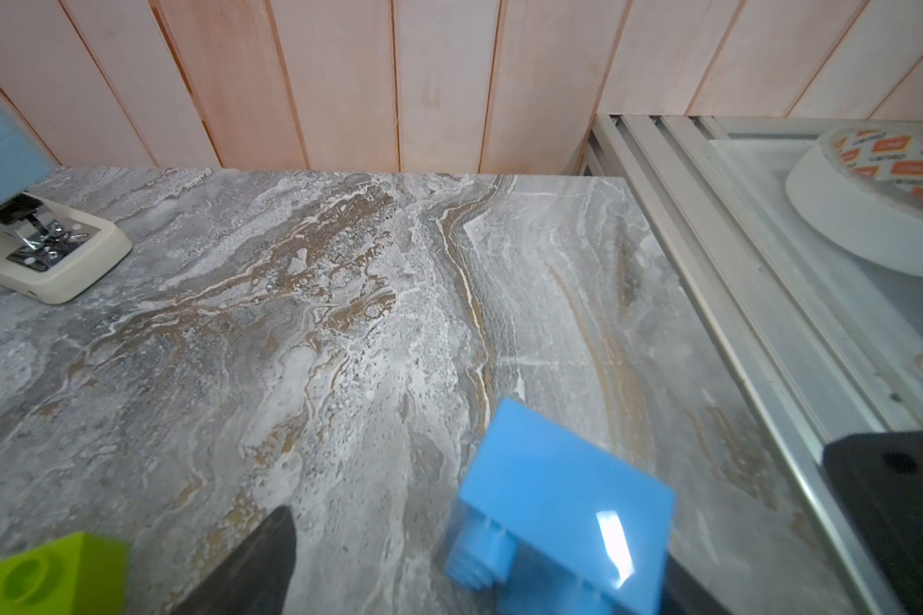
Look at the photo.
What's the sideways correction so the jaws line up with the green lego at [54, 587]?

Left: 90 mm.

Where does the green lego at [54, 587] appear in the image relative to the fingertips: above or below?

Below.

